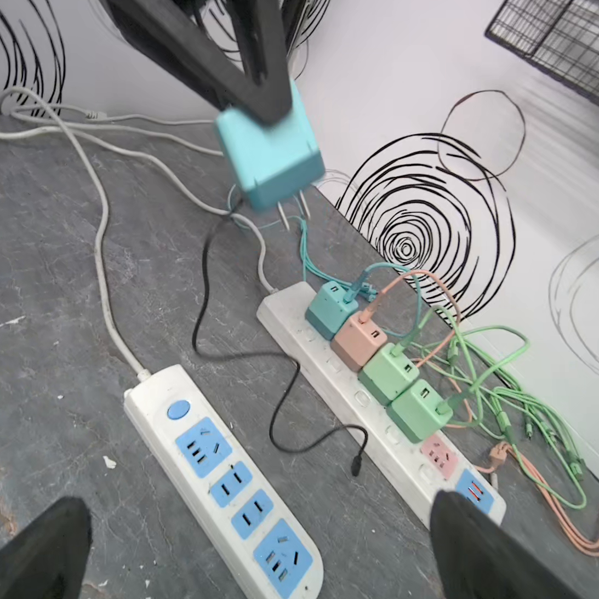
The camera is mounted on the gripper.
What's the approach distance from the fingertips to the teal plug near column 272, row 156 (millimeters)?
Roughly 117mm
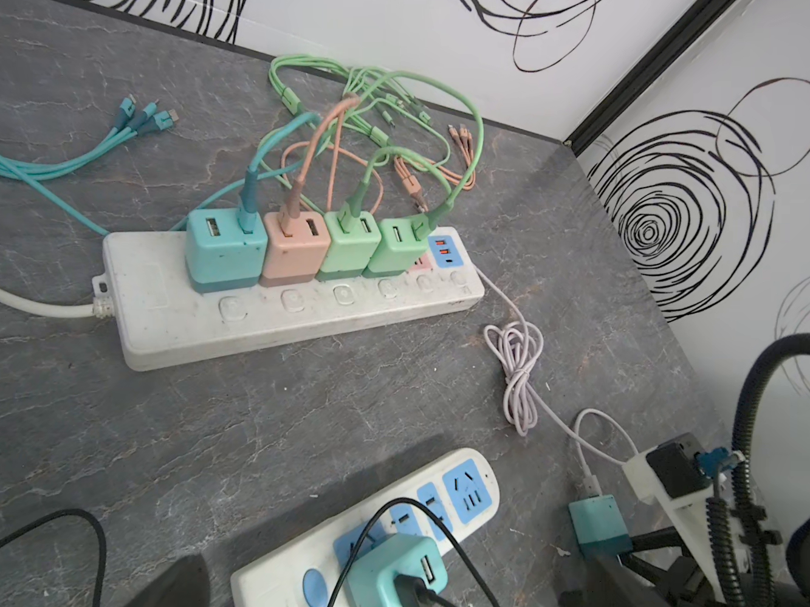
What's the approach distance from the fingertips to the small power strip near column 180, row 325 (millimeters)?
Roughly 159mm
